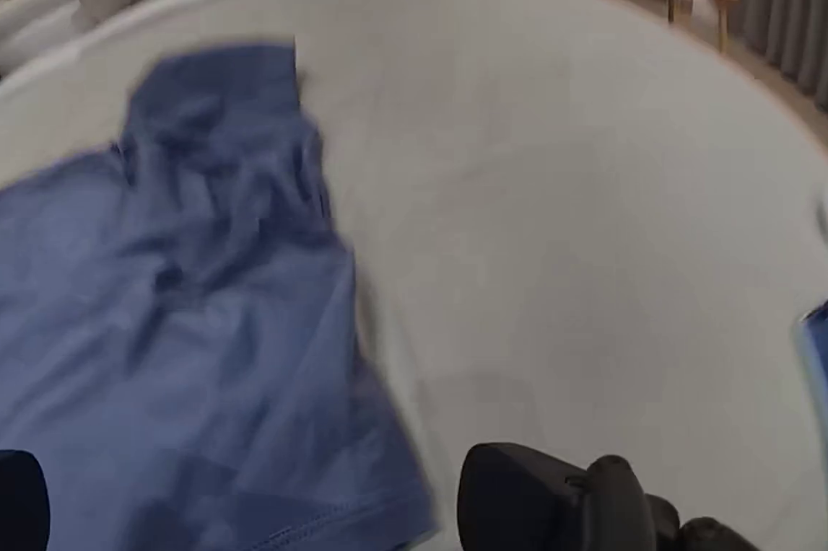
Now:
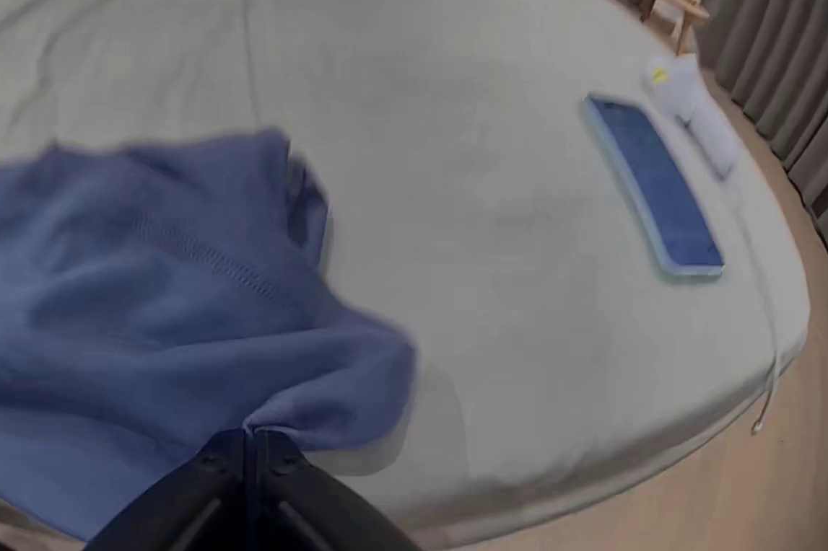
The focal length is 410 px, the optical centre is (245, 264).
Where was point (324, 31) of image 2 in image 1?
[463, 317]
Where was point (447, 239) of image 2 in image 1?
out of view
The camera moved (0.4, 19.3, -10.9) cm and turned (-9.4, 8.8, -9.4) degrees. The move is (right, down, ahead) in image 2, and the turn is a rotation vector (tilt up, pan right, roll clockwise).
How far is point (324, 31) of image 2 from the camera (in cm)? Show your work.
Same point in image 1: (463, 317)
Lens distortion: too large to triangulate
Estimated depth ≈ 28.9 cm
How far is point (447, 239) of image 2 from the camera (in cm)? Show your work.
Same point in image 1: out of view, so can't triangulate
Estimated depth ≈ 18.2 cm
